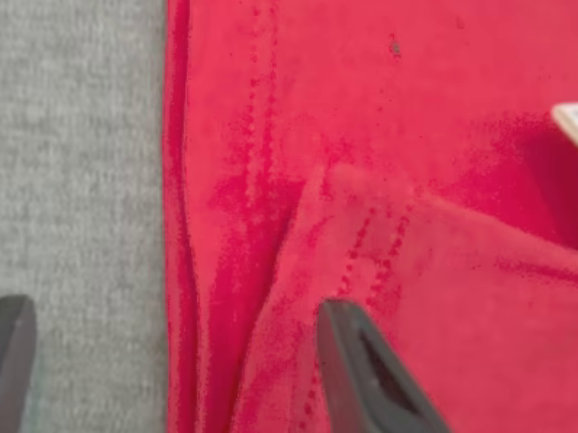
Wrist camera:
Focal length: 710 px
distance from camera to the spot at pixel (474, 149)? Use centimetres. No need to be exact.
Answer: ~15 centimetres
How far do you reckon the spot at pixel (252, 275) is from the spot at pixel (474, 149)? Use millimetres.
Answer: ~54 millimetres
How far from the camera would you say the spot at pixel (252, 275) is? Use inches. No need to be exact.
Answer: ~5 inches
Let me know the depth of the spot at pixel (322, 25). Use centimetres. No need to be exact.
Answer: ~15 centimetres
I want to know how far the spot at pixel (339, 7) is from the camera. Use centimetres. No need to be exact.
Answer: ~15 centimetres
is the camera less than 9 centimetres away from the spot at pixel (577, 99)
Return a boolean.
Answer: false
